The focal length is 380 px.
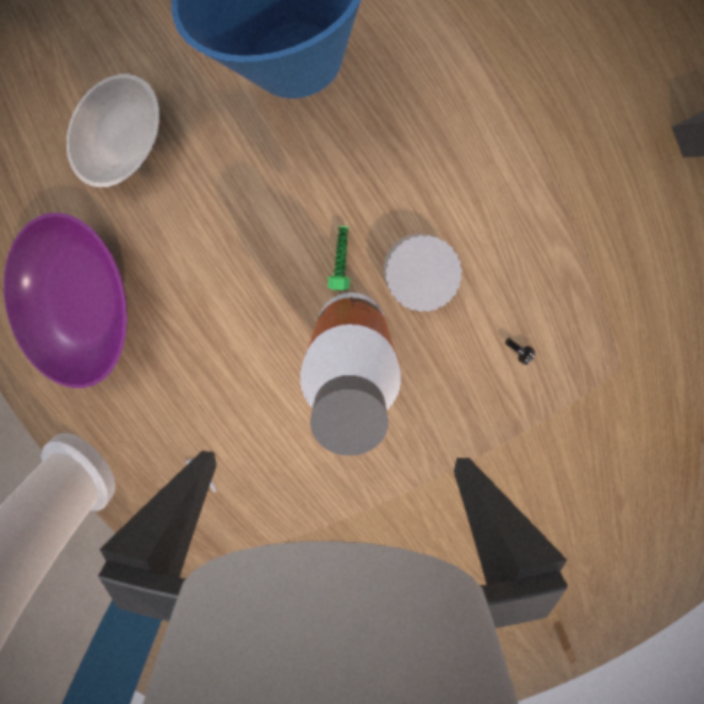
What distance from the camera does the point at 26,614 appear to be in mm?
266

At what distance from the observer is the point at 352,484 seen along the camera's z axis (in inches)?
12.40

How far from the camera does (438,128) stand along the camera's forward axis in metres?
0.217

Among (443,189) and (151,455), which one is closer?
(443,189)

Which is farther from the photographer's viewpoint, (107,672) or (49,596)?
(107,672)

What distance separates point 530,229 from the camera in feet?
0.785

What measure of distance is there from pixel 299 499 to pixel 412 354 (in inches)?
6.53

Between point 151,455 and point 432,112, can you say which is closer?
point 432,112

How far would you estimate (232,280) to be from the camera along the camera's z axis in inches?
10.01

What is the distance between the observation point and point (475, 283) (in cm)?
25.4

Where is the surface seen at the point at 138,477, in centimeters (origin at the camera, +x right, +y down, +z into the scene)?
(-20.9, 12.4, 32.0)

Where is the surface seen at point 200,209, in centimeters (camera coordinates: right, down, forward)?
(-10.4, -9.8, 23.6)

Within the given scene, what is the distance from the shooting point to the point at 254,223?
241mm

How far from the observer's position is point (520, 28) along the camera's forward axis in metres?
0.784

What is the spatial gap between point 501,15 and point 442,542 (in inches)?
77.07

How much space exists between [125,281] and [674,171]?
159.5 cm

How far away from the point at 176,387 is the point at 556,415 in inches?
51.85
